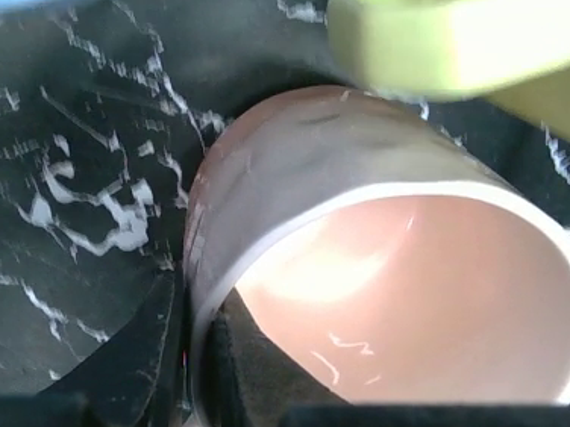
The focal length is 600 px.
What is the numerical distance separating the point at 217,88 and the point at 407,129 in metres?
0.068

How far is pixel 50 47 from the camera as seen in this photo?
0.167 metres

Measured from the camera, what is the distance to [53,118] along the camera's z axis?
6.91 inches

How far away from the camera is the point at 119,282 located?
0.204 m

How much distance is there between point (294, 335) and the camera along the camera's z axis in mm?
181

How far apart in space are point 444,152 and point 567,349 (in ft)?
0.172

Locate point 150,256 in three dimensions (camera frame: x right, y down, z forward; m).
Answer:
(-0.047, 0.015, 0.204)

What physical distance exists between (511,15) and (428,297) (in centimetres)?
10.2

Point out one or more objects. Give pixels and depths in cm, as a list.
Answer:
- black marbled bench [38,105]: 17.3 cm
- pink mug [400,279]: 18.9 cm

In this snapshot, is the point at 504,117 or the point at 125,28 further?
the point at 504,117

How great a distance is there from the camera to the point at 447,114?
0.215 meters

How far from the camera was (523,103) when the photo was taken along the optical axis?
139mm

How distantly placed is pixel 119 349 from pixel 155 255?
113 millimetres

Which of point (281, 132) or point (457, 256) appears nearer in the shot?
point (281, 132)

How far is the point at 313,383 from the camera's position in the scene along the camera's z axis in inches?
3.17

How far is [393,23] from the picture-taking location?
9.9 cm

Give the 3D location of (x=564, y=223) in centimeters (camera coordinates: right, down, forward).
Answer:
(10.9, 0.4, 25.0)

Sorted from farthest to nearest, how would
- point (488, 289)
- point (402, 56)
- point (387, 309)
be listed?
1. point (387, 309)
2. point (488, 289)
3. point (402, 56)
